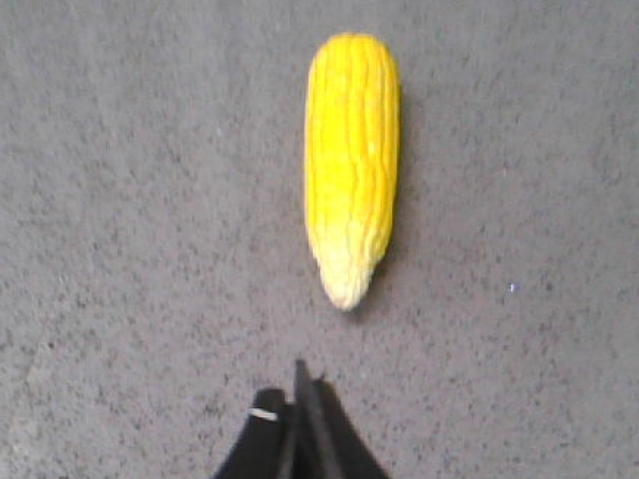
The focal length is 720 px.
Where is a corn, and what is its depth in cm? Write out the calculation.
Location: (353, 102)
Edge pixels: (305, 169), (395, 172)
Apparent size = √((395 - 305)² + (172 - 169)²) = 90 px
Physical size ≈ 4.4 cm
Distance = focal length × physical size / apparent size = 720 × 4.4 / 90 = 35.2 cm
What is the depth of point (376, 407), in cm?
30.7
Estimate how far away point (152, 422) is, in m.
0.306
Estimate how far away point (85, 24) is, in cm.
51.0
